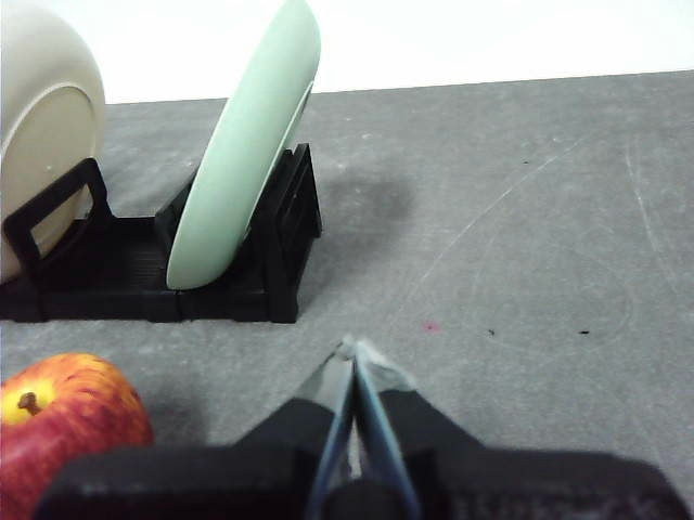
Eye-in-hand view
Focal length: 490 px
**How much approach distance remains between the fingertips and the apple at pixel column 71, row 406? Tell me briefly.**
Estimated 4.4 centimetres.

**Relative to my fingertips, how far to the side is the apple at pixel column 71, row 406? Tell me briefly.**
From here, 11.2 centimetres to the left.

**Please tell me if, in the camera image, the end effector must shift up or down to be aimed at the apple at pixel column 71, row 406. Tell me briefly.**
Needs to go down.

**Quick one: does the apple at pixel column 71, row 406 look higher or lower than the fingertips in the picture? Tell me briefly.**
The apple at pixel column 71, row 406 is lower in the picture.

